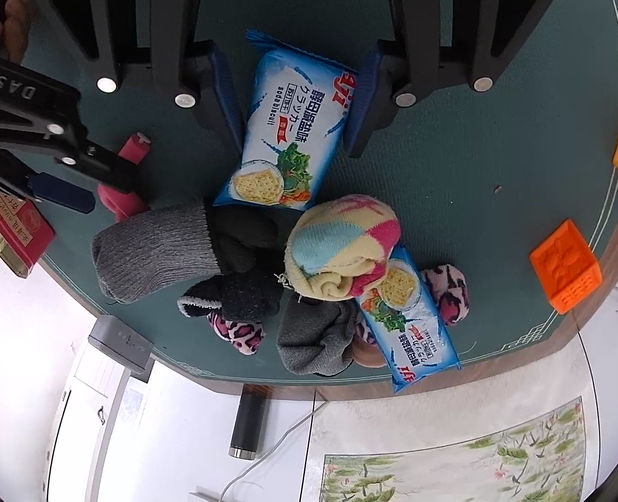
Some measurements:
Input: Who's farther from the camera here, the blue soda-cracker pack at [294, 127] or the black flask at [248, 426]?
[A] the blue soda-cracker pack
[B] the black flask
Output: B
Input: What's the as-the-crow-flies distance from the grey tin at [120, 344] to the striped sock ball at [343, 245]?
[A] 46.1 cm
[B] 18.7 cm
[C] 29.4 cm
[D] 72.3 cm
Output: A
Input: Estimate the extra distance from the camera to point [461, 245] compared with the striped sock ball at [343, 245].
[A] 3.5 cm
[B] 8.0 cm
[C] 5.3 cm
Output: C
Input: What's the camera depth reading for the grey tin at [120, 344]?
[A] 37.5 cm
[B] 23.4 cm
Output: A
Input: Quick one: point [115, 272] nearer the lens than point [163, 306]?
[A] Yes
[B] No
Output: A
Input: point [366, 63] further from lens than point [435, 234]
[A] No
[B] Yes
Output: A
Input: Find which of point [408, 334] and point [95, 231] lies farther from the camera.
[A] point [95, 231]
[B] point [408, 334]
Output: A
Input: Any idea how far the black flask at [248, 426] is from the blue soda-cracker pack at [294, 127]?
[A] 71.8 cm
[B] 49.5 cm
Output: A
